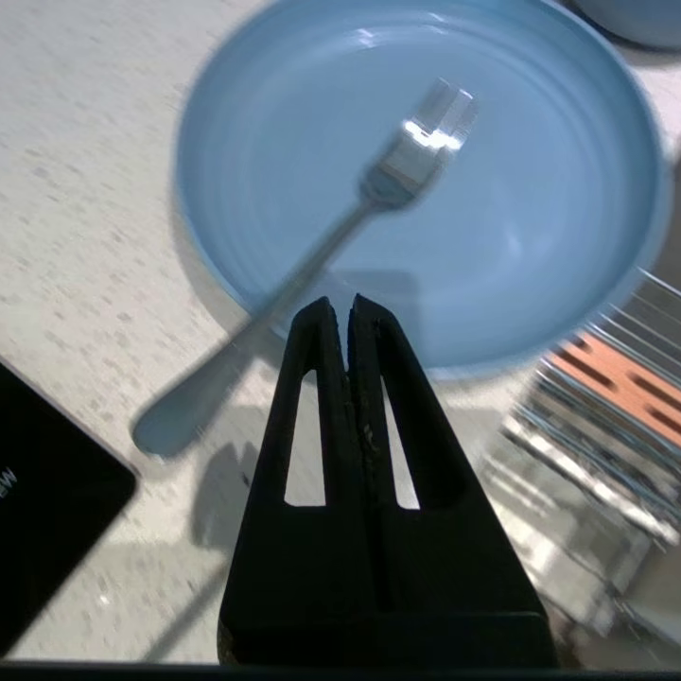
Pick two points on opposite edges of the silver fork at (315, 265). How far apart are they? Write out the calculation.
Real size ≈ 20.1 cm
Opposite edges: (149, 452), (469, 94)
Size in the image = √((469 − 149)² + (452 − 94)²) = 480 px
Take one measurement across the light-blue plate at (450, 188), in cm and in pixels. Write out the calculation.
Real size ≈ 18.6 cm
Opposite edges: (178, 188), (671, 188)
Size in the image = 671 − 178 = 493 px
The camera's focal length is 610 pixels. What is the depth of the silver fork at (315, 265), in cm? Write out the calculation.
Distance = focal length × real size ÷ size in the image = 610 × 20.1 ÷ 480 = 25.5 cm
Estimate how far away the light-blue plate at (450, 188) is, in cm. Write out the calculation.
Distance = focal length × real size ÷ size in the image = 610 × 18.6 ÷ 493 = 23.0 cm
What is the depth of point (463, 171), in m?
0.254
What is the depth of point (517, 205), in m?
0.246
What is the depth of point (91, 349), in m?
0.249
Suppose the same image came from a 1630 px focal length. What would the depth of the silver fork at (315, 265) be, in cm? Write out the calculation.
Distance = focal length × real size ÷ size in the image = 1630 × 20.1 ÷ 480 = 68.3 cm
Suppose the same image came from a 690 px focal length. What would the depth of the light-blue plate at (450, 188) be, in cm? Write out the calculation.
Distance = focal length × real size ÷ size in the image = 690 × 18.6 ÷ 493 = 26.0 cm
